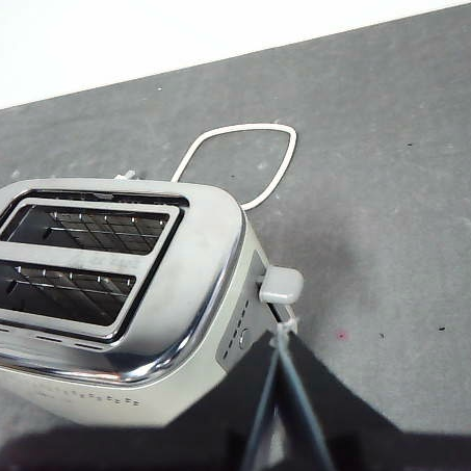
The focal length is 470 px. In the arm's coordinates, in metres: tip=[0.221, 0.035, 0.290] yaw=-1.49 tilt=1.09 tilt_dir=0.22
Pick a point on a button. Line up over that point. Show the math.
Button: pixel (281, 284)
Where the gripper would land: below the picture
Gap right in the picture ≈ -0.039 m
Gap up in the picture ≈ 0.125 m
Picture right, in the arm's axes = (cos(yaw), sin(yaw)) = (cos(-1.49), sin(-1.49)) = (0.081, -0.997)
Picture up, in the arm's axes = (-sin(yaw), cos(yaw)) = (0.997, 0.081)
Move = gap right × picture right + gap up × picture up = -0.039 × (0.081, -0.997) + 0.125 × (0.997, 0.081) = (0.121, 0.049) m
New position = tip + move = (0.221, 0.035) + (0.121, 0.049) = (0.342, 0.084) m
Length of the move = √(0.121² + 0.049²) = 0.131 m
Lined up to begin with (within 0.02 m)? 0.131 ≥ 0.02, so no
